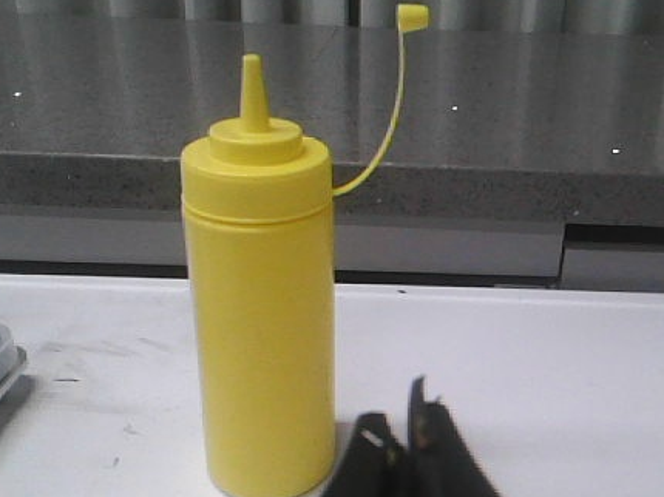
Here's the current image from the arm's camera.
What is the distance between the camera and point (388, 161) (centimeters)? Tell me briefly. 53.0 cm.
Give me the range from the camera to the seasoning at (260, 326). I need it in centimeters. Tell me briefly. 31.6 cm or so.
For this image, determine the depth of point (325, 340). I need it in centimeters. Tell me briefly. 33.7 cm, roughly.
